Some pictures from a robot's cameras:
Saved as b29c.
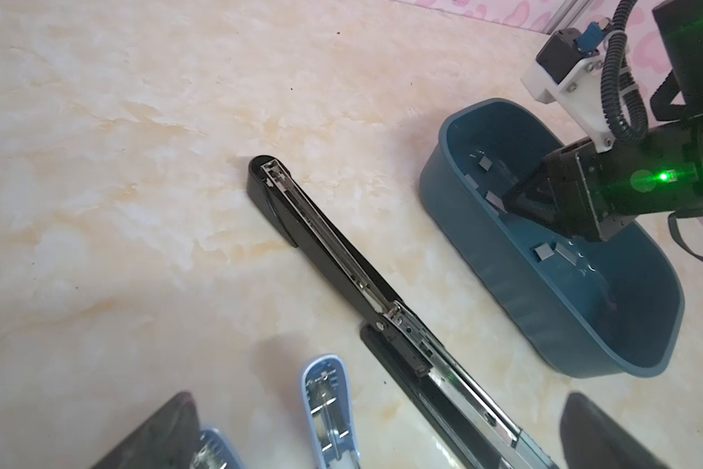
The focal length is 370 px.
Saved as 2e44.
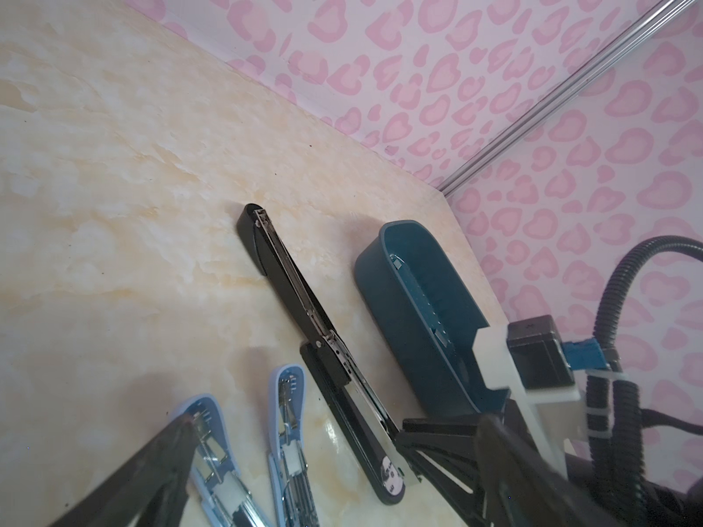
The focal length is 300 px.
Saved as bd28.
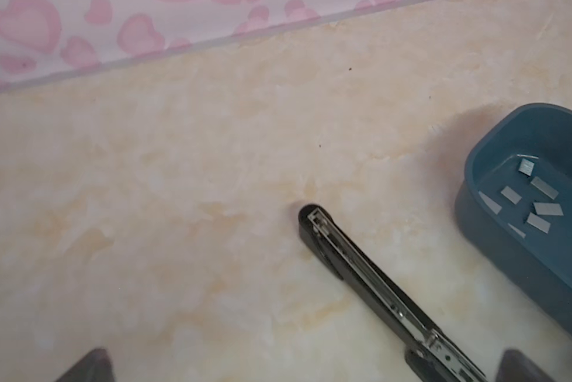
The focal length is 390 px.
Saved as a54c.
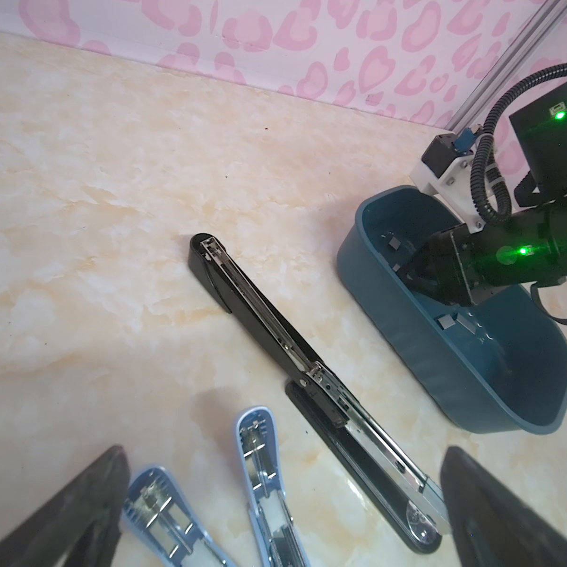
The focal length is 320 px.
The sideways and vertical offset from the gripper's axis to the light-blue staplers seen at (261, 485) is 1.1 cm to the left and 10.7 cm down.
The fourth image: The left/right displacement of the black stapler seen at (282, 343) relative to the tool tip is 0.3 cm to the right.
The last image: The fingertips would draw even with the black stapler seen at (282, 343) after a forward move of 14.1 cm.
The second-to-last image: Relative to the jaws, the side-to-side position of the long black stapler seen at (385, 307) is 7.1 cm to the right.
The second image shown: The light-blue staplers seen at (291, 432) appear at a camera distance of 21.6 cm.
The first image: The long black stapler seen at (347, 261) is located 16.5 cm from the end effector's fingertips.
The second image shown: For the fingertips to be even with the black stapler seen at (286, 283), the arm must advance 17.8 cm.
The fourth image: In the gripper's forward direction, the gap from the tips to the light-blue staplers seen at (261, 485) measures 6.3 cm.
